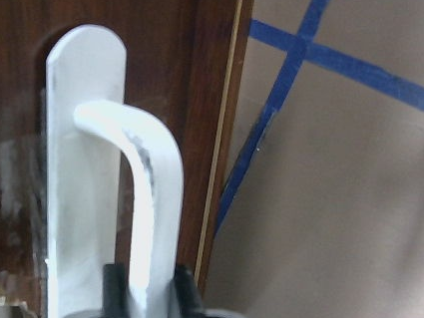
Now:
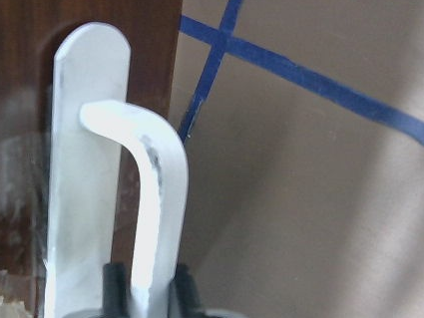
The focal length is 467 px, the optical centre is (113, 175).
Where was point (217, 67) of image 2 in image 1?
[294, 76]
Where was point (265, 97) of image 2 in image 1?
[352, 110]
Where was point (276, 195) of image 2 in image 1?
[362, 216]
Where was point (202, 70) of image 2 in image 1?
[275, 79]
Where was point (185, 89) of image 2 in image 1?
[254, 99]
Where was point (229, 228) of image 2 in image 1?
[304, 249]
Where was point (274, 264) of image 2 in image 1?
[357, 289]
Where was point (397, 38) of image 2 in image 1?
out of view
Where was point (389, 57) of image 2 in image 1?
out of view
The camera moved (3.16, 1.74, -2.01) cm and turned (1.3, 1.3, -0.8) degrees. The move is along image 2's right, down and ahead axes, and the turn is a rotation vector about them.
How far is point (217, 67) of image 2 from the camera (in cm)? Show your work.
Match in image 1: (294, 76)
Lens distortion: small
Without the rotation = (294, 76) rotated by (-1.3, -1.3, 0.8) degrees = (282, 90)
Disparity in x = 282 - 217 = 65 px
Pixels from centre = 282 - 113 = 169 px
Depth = (focal length * move right - pixels from centre * move ahead) / disparity = (467 * 3.16 - 169 * (-2.01)) / 65 = (1475.72 - (-339.69)) / 65 = 1815.41 / 65 = 27.9 cm
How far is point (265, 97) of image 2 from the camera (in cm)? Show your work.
Match in image 1: (352, 110)
Lens distortion: small
Without the rotation = (352, 110) rotated by (-1.3, -1.3, 0.8) degrees = (339, 125)
Disparity in x = 339 - 265 = 74 px
Pixels from centre = 339 - 113 = 226 px
Depth = (focal length * move right - pixels from centre * move ahead) / disparity = (467 * 3.16 - 226 * (-2.01)) / 74 = (1475.72 - (-454.26)) / 74 = 1929.98 / 74 = 26.1 cm
